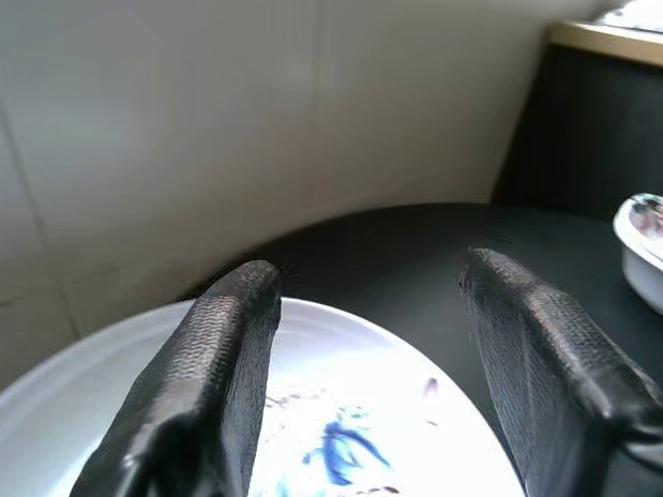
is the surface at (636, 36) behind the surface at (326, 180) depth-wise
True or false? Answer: True
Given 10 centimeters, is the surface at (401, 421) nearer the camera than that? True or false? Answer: False
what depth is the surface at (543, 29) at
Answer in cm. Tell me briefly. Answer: I'd estimate 50.4 centimeters.
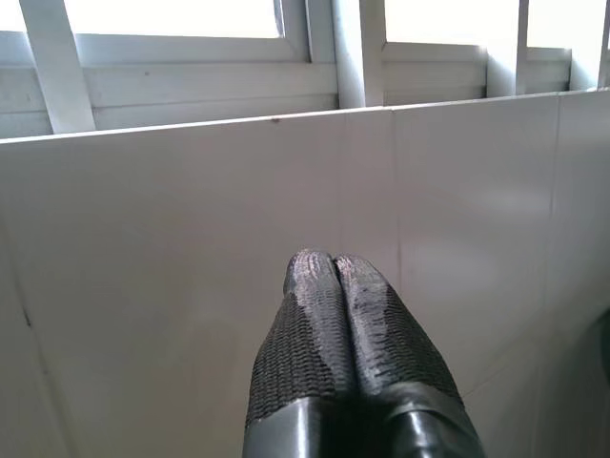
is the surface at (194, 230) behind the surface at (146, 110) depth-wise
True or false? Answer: False
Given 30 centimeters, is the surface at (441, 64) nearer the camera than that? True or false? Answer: False
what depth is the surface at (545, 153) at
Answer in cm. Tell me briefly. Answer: I'd estimate 32.2 centimeters.
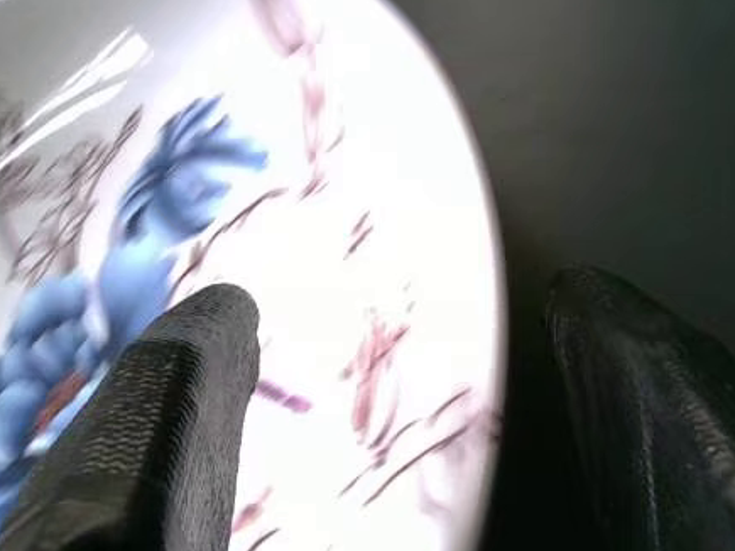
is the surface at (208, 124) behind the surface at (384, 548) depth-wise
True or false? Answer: True
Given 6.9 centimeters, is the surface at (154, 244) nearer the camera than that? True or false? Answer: False
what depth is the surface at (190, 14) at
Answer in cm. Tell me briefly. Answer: I'd estimate 16.1 centimeters.
